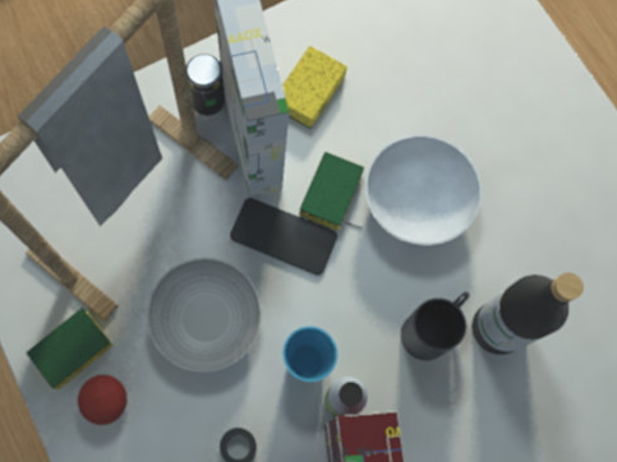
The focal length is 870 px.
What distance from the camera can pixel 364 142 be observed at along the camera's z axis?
4.418ft

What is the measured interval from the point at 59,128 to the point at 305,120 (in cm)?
52.7

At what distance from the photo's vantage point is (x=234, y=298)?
1.26m

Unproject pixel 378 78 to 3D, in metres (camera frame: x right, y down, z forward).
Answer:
(0.111, -0.242, 1.376)

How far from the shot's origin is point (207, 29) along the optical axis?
2.42m

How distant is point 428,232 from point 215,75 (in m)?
0.39

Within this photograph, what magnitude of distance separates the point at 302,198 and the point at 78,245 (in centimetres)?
34.4

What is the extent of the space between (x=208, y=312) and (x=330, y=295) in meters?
0.18

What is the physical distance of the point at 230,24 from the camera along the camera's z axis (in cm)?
105.2

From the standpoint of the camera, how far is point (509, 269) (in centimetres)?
130.6

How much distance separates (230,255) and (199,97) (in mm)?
239

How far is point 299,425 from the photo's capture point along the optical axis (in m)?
1.23

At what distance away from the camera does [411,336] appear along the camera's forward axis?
3.901 feet

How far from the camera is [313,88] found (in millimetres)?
1324

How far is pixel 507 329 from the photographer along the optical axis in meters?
1.13

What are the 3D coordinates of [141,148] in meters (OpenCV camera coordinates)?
(-0.214, -0.105, 1.094)

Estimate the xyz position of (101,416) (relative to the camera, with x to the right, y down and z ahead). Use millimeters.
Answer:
(-279, 251, 1163)
